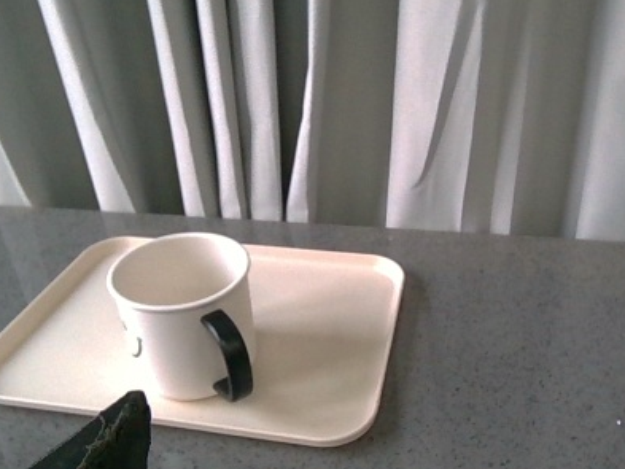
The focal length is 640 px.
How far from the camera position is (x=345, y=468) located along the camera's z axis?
385mm

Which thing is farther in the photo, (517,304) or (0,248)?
(0,248)

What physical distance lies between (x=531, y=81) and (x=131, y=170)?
1.390 ft

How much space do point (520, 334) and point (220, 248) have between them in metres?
0.243

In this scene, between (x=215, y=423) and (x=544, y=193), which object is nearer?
(x=215, y=423)

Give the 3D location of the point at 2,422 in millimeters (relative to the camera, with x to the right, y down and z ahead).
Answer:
(-212, 129, 442)

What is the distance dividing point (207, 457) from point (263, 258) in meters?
0.241

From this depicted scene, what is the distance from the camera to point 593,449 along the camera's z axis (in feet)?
1.253

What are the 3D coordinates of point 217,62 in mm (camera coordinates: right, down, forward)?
(-86, -156, 595)

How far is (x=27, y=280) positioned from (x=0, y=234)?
11.7 cm

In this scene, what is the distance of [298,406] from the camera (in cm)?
43.2

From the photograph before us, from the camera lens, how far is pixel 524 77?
21.28 inches

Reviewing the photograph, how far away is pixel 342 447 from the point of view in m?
0.401

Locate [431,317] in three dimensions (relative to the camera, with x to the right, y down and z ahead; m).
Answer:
(0.099, 0.069, 0.519)

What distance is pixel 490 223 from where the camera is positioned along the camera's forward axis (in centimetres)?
63.0

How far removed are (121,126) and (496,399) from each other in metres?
0.472

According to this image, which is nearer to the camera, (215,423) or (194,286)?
(215,423)

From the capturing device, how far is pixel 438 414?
42.0 centimetres

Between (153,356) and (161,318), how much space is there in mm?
37

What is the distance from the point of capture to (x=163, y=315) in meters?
0.392

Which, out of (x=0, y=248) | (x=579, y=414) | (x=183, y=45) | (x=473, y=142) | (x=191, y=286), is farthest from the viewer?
(x=0, y=248)

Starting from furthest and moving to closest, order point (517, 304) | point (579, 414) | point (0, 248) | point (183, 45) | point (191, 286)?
point (0, 248) → point (183, 45) → point (517, 304) → point (191, 286) → point (579, 414)

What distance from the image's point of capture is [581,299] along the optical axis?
52.8 cm
